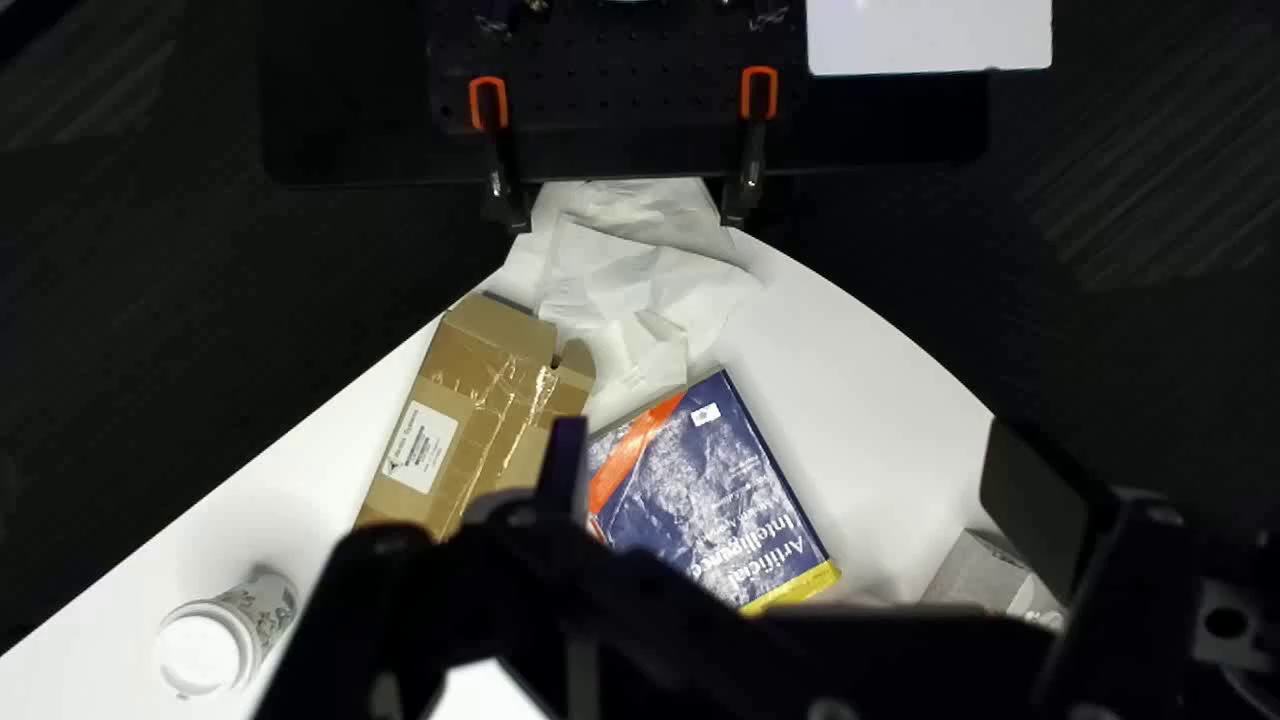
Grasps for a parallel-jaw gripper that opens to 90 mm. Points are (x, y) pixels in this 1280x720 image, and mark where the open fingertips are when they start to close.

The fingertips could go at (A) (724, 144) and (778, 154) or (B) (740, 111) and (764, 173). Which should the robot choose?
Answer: A

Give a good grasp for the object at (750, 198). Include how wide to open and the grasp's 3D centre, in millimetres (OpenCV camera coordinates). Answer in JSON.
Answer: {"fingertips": [[730, 137], [776, 140]], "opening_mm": 42, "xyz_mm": [97, -203, 665]}

